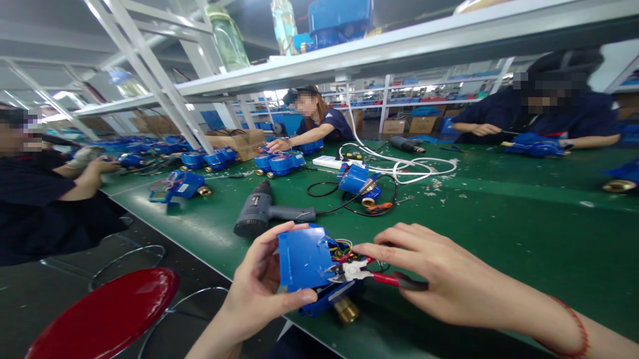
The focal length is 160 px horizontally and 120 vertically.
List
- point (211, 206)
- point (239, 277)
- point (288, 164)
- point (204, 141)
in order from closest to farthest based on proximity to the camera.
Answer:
point (239, 277), point (211, 206), point (288, 164), point (204, 141)

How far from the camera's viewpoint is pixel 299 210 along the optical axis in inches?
16.37

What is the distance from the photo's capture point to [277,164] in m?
0.65

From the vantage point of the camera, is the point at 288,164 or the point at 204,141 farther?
the point at 204,141

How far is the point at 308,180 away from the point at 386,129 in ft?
14.62

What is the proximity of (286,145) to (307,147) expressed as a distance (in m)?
0.19

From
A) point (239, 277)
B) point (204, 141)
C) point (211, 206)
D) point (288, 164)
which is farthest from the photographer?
point (204, 141)

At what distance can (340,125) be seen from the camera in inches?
41.26

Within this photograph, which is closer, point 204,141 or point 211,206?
point 211,206

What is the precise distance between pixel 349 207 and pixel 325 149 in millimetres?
716

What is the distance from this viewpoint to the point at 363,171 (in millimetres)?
464

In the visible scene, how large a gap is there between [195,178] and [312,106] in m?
0.88

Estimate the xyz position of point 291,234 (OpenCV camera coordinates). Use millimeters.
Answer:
(-35, 79, 179)

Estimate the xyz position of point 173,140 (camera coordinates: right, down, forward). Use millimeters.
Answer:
(-1233, -444, 1314)

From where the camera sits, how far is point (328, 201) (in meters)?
0.50

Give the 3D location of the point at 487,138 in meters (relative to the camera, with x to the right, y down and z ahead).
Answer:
(1.014, -0.347, 0.980)

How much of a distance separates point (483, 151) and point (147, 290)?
1585 mm

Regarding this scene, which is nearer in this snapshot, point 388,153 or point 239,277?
point 239,277

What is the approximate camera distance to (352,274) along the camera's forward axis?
155 mm

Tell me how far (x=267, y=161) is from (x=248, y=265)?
59.8 cm

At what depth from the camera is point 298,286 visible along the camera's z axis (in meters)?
0.15

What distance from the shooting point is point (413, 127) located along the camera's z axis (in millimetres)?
4138

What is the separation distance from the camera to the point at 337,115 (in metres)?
1.06
